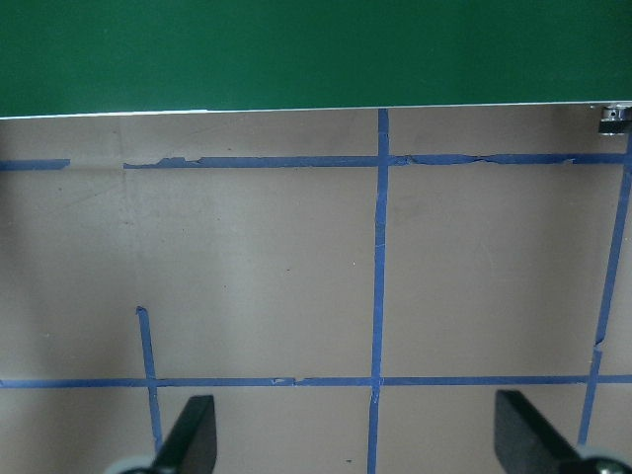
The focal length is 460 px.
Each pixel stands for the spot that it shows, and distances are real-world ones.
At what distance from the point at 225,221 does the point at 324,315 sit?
141mm

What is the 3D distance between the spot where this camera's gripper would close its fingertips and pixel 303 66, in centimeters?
26.9

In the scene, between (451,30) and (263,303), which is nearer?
(451,30)

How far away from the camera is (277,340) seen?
1.610 ft

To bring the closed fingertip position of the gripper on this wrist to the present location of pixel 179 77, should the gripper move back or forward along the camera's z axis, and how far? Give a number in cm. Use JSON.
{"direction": "forward", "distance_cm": 19.2}

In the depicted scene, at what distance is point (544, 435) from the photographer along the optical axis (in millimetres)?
116

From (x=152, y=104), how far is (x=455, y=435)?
466 millimetres

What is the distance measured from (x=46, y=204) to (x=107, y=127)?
101mm

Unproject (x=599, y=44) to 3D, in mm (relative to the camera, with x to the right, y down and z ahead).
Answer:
(215, -147, 348)

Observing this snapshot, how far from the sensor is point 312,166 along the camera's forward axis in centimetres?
44.3

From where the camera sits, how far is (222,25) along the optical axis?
0.345m

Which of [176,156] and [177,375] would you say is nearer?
[176,156]

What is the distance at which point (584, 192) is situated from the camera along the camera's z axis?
45.0 cm

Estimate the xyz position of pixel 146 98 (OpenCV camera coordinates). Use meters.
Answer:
(-0.133, -0.108, 0.356)

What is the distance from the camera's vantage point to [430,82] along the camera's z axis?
1.157 feet

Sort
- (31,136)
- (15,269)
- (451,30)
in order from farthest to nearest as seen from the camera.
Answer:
(15,269)
(31,136)
(451,30)

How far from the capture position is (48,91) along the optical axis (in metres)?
0.355

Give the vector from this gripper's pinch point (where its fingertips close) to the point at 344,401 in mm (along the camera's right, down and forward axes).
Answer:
(17, 125, 350)

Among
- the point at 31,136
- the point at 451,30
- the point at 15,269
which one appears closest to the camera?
the point at 451,30

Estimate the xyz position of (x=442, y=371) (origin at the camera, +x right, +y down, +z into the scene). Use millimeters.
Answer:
(136, 147, 501)

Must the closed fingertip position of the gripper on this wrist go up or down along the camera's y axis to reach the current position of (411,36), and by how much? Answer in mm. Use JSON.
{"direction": "up", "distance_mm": 210}

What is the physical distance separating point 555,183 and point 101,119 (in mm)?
439

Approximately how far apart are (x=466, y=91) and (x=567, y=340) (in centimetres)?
30.3

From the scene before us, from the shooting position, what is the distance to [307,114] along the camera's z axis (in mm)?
430

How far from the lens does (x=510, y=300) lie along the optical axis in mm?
479

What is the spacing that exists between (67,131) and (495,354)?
19.19 inches
